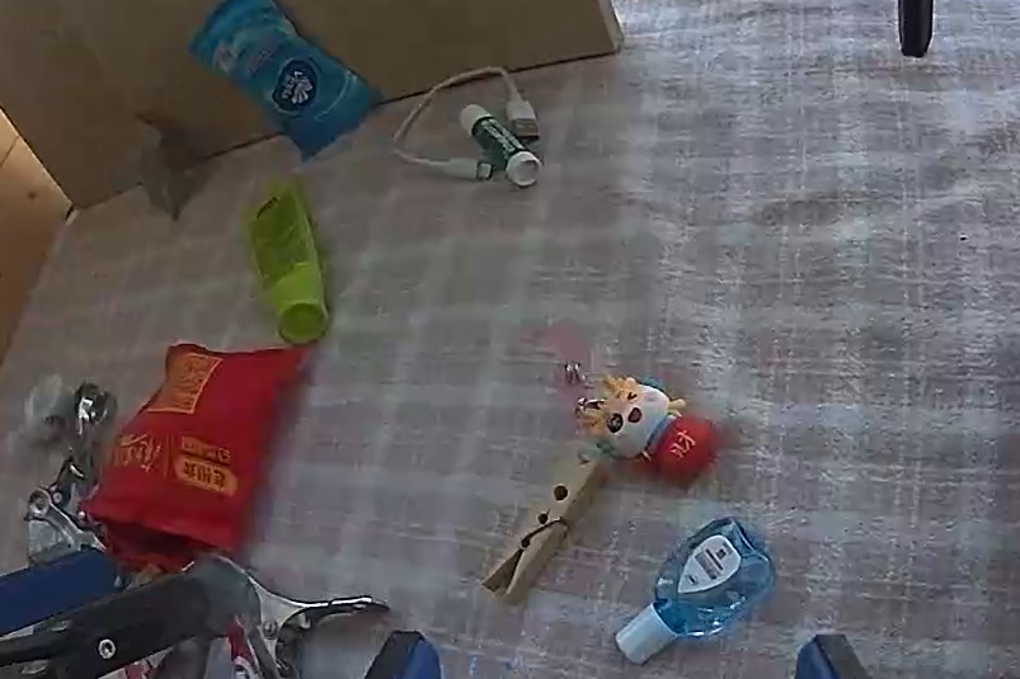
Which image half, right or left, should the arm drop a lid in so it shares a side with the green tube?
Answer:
left
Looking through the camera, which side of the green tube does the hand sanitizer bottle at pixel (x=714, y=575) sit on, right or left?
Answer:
right
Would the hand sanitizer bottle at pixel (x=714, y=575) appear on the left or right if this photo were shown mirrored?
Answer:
left
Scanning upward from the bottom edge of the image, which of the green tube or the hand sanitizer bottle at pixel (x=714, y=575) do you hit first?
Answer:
the hand sanitizer bottle
